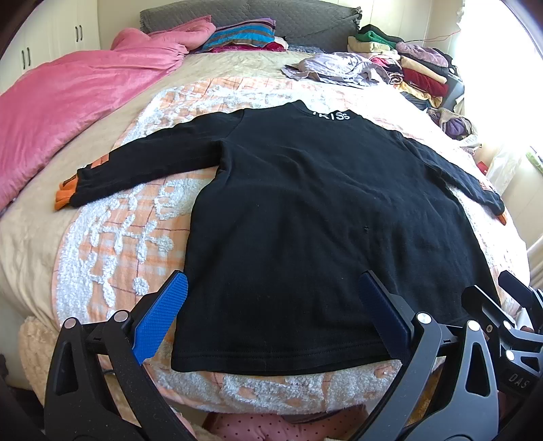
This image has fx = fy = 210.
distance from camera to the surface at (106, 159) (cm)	28.6
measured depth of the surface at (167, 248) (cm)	19.7
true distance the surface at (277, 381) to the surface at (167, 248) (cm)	17.1
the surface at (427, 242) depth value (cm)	21.3
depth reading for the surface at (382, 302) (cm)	7.9
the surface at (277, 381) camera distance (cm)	14.9
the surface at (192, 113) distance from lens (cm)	40.0
